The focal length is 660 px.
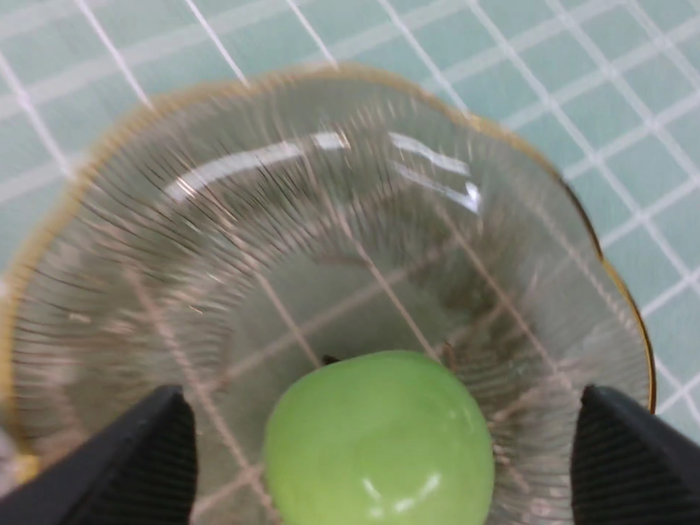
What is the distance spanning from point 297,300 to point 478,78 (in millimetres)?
160

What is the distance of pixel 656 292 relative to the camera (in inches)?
12.47

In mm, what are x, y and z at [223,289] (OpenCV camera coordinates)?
(-52, 11, 274)

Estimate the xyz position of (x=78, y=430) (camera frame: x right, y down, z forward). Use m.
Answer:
(-0.097, 0.060, 0.239)

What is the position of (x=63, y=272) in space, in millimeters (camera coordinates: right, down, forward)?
(-110, 4, 259)

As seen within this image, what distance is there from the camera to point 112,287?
261 mm

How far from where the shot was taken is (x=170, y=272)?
27.0 centimetres

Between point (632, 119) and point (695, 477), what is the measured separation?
1.025 ft

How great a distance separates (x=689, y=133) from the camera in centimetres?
35.9

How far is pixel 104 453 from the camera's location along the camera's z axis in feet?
0.298

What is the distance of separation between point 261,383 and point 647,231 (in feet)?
0.680

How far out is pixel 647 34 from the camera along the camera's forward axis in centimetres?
38.1

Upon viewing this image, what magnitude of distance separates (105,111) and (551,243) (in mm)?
213

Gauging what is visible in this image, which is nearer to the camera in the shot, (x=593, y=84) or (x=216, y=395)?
(x=216, y=395)

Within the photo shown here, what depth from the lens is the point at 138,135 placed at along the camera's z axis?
295 mm

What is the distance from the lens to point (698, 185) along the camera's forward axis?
1.135 ft

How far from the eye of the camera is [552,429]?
27.4 centimetres

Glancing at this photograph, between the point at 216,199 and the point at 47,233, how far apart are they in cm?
6.7
